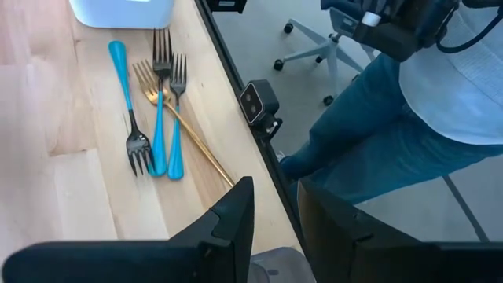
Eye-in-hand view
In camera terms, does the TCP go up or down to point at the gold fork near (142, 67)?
Up.

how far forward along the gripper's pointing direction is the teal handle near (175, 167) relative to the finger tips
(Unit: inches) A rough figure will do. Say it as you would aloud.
Seven inches.

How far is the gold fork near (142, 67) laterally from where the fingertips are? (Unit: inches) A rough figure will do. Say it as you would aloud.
Left six inches.

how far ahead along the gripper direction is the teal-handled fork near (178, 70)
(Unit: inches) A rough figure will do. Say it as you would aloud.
Eleven inches.

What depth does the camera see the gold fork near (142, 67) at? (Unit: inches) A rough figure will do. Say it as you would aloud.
Thirteen inches.

